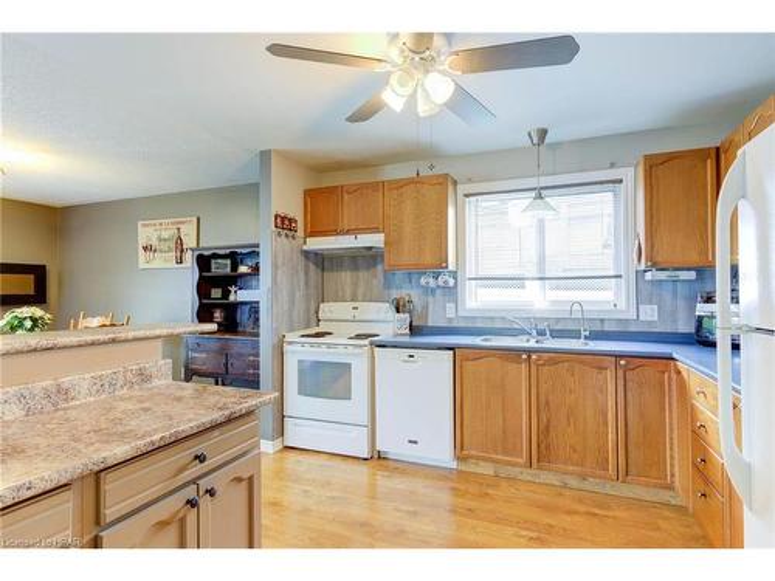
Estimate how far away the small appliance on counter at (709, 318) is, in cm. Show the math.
Edges: (713, 291), (713, 347)
Real span ≈ 35.6 cm
Span in the image = 347 − 291 = 56 px
Focal length ≈ 400 px
Depth = focal length × real span / span in the image = 400 × 35.6 / 56 = 254.3 cm
